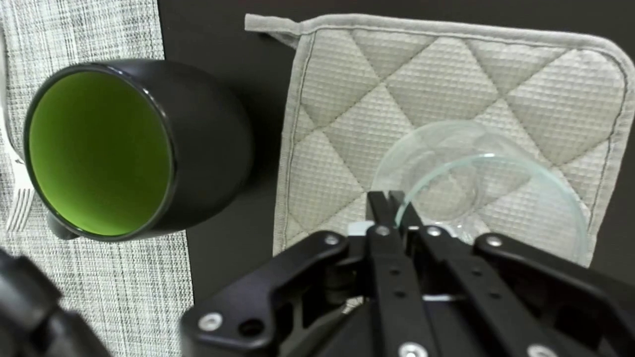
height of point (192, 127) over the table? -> 9.0 cm
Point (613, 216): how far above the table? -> 0.0 cm
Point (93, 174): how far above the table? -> 7.8 cm
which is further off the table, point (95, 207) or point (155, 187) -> Point (95, 207)
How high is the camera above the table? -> 25.4 cm
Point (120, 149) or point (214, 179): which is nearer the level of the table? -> Point (120, 149)
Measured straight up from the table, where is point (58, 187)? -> 10.0 cm
